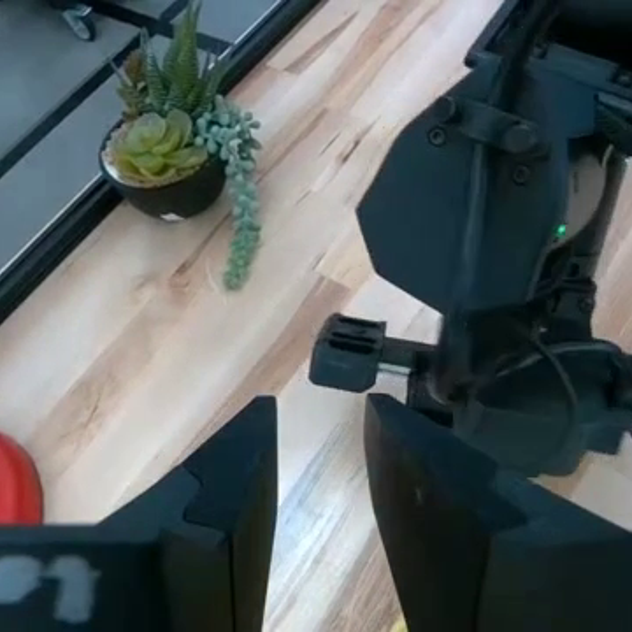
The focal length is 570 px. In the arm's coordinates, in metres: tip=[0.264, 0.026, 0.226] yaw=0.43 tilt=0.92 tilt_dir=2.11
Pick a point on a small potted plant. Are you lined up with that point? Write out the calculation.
Small potted plant: pixel (183, 146)
Going straight down, the gripper lands at: (359, 586)
Offset right in the picture ≈ -0.102 m
Offset up in the picture ≈ 0.287 m
Picture right, in the arm's axes = (cos(yaw), sin(yaw)) = (cos(0.43), sin(0.43)) = (0.909, 0.417)
Picture up, in the arm's axes = (-sin(yaw), cos(yaw)) = (-0.417, 0.909)
Move = offset right × picture right + offset up × picture up = -0.102 × (0.909, 0.417) + 0.287 × (-0.417, 0.909) = (-0.212, 0.218) m
Target = tip + move = (0.264, 0.026) + (-0.212, 0.218) = (0.052, 0.244) m
Distance to move = √((-0.212)² + 0.218²) = 0.304 m
Lined up (within 0.02 m)? 0.304 ≥ 0.02, so no
